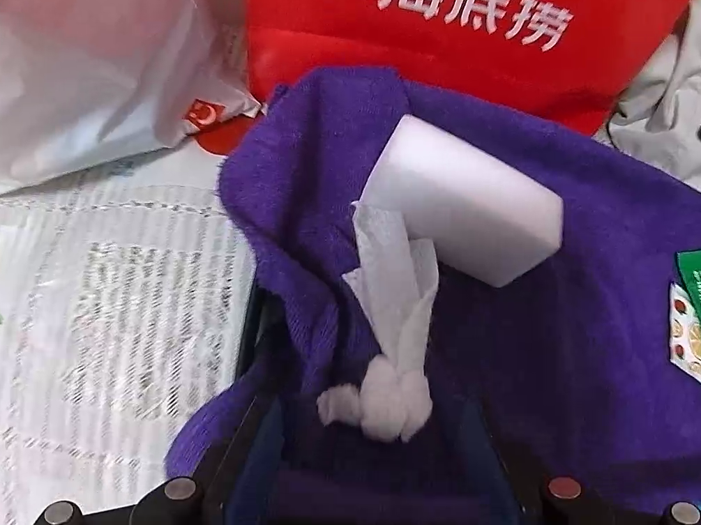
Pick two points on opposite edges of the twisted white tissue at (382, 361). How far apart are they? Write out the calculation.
Real size ≈ 8.0 cm
Endpoints: (368, 436), (407, 234)
Apparent size = √((407 - 368)² + (436 - 234)²) = 206 px
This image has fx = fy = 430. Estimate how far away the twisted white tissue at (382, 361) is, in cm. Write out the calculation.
Distance = focal length × real size / apparent size = 430 × 8.0 / 206 = 16.7 cm
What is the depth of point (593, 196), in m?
0.25
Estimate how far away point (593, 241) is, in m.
0.24
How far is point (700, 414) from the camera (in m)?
0.20
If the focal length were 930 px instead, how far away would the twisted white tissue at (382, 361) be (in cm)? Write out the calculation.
Distance = focal length × real size / apparent size = 930 × 8.0 / 206 = 36.1 cm
